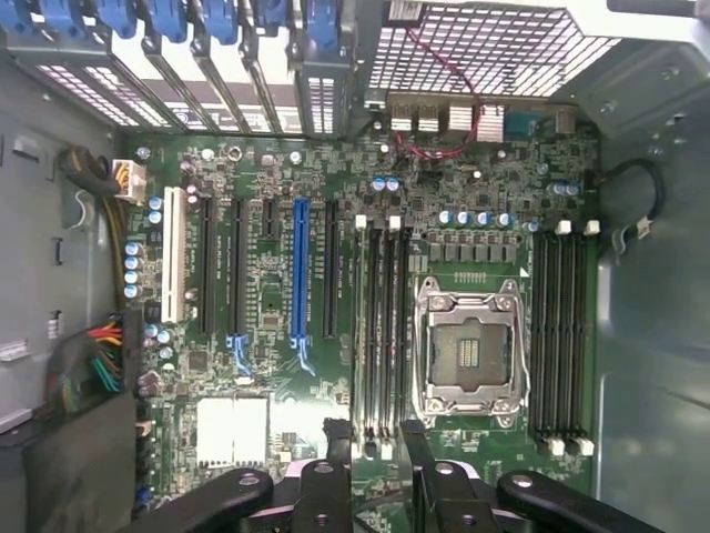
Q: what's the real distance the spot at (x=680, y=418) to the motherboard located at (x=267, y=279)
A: 25.3 centimeters
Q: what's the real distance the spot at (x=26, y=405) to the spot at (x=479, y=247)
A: 27.0 centimeters
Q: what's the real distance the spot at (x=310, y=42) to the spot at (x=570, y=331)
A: 24.9 centimeters
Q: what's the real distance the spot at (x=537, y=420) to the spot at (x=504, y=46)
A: 23.7 centimeters
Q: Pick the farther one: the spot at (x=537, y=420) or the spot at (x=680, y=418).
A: The spot at (x=537, y=420)
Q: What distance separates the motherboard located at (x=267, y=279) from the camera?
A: 29.4 centimeters
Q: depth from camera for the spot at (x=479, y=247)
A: 29.5 centimeters
